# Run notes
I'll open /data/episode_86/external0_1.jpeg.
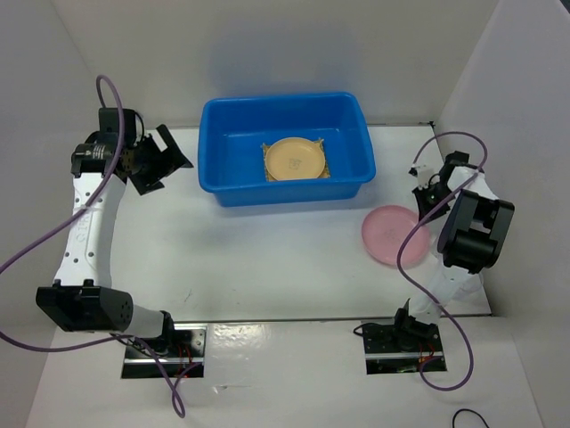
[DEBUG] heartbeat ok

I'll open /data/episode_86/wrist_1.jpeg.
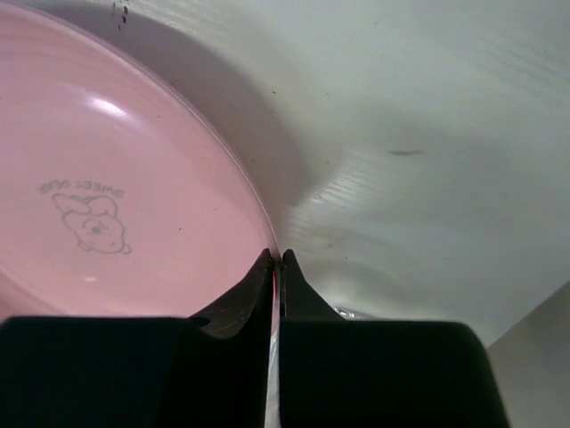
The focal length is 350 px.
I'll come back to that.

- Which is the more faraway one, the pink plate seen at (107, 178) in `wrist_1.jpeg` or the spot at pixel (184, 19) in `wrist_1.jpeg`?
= pink plate seen at (107, 178) in `wrist_1.jpeg`
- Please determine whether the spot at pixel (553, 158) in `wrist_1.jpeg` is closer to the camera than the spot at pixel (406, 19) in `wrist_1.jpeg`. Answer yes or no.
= No
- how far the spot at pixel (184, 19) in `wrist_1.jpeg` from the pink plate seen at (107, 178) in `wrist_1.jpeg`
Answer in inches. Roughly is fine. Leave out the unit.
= 3
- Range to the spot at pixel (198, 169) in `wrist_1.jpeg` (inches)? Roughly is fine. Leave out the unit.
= 6
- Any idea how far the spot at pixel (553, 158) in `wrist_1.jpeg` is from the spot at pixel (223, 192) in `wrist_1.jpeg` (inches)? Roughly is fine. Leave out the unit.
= 5
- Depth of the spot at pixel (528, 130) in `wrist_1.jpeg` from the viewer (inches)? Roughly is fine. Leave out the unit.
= 5
